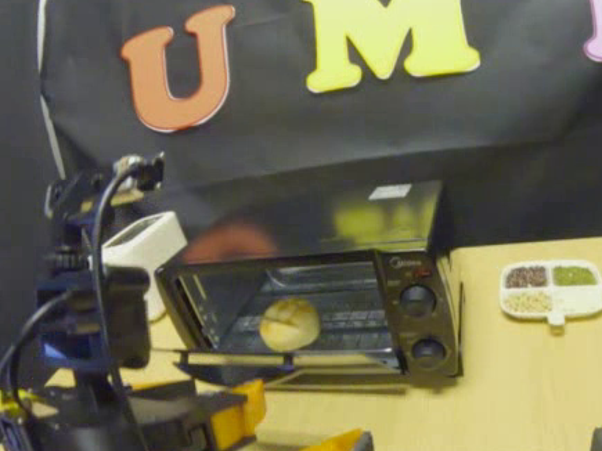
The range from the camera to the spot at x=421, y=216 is 49 cm.
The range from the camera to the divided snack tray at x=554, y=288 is 53 cm.
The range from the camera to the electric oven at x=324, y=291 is 66 cm.
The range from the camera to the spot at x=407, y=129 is 87 cm.
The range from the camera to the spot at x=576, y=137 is 73 cm.
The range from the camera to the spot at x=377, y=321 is 56 cm.
